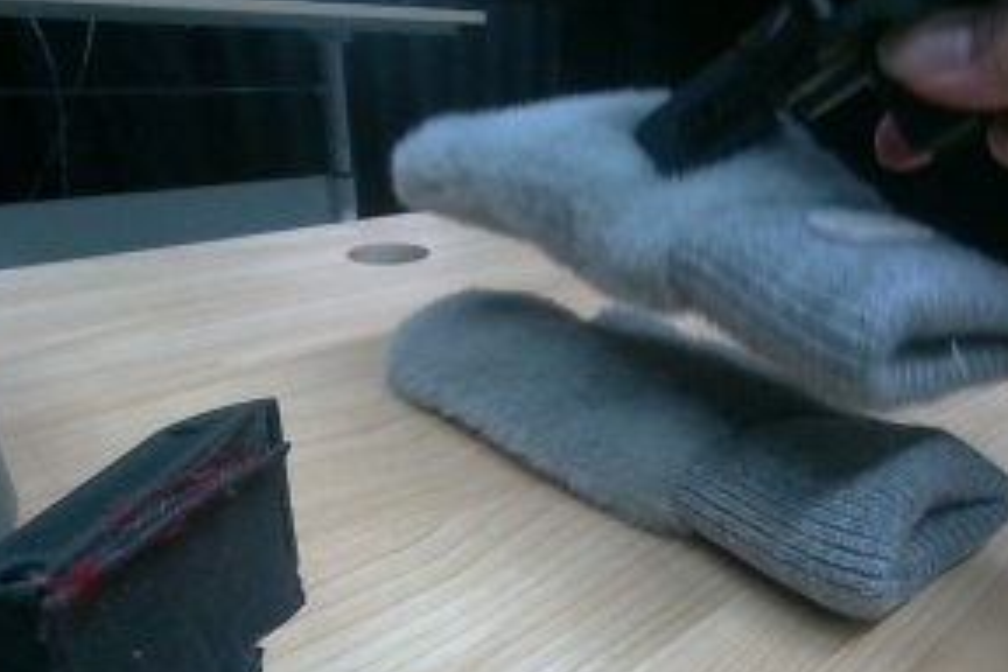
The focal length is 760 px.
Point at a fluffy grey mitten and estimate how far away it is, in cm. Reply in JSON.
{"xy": [852, 502], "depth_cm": 18.7}
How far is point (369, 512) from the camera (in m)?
0.227
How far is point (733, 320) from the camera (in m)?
0.189
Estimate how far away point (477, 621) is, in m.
0.189
